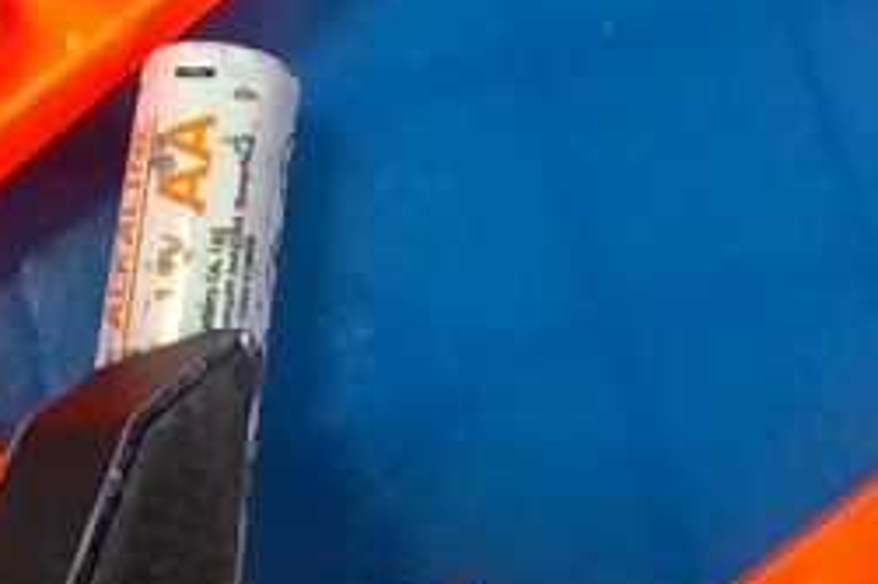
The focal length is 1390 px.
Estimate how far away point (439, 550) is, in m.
0.123
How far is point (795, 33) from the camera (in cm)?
14.0
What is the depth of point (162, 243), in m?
0.115
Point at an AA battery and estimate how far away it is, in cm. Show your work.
Pixel: (194, 215)
Edges: (125, 197), (281, 219)
Span in the image = sqrt((281 - 125)^2 + (219 - 197)^2) = 158 px
Actual span: about 1.3 cm
Distance = focal length * actual span / span in the image = 1390 * 1.3 / 158 = 11.4 cm
